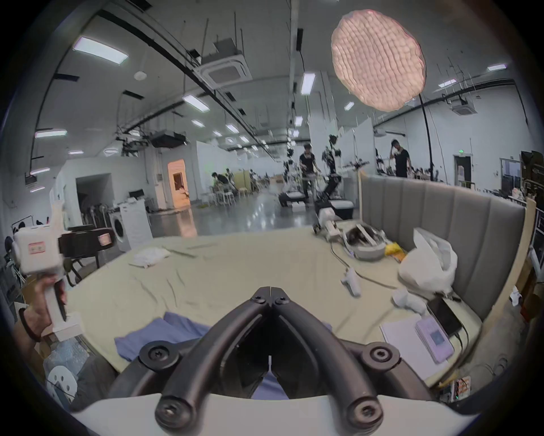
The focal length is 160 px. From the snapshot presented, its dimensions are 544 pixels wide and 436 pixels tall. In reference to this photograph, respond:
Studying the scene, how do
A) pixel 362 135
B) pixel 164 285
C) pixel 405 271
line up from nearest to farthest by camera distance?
pixel 405 271, pixel 164 285, pixel 362 135

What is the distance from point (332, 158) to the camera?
8.175 ft

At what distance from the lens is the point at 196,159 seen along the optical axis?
21.809ft

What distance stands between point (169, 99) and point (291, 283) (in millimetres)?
8170

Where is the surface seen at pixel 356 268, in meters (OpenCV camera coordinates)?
(0.363, 0.217, 0.608)

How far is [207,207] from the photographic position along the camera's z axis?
6046mm

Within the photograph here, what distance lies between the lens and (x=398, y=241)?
0.681m

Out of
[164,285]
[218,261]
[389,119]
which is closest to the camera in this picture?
[164,285]

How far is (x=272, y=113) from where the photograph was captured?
787.7 cm

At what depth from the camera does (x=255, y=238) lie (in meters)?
1.099

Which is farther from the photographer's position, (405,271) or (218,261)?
(218,261)

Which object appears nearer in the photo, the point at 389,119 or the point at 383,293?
the point at 383,293

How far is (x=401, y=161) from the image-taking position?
2923 millimetres

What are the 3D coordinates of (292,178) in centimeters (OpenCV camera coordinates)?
(53.6, -107.3, 420.2)

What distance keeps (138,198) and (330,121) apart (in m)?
8.964

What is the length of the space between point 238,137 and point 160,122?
4310mm

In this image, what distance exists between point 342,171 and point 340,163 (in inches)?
5.77

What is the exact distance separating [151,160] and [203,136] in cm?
301.8

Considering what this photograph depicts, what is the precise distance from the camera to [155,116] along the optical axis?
3.832 m

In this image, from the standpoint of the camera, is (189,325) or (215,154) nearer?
(189,325)

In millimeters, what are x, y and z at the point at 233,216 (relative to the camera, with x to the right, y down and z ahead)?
(-1007, -39, 4054)

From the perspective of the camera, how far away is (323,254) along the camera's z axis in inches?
30.57

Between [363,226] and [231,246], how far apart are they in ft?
2.644
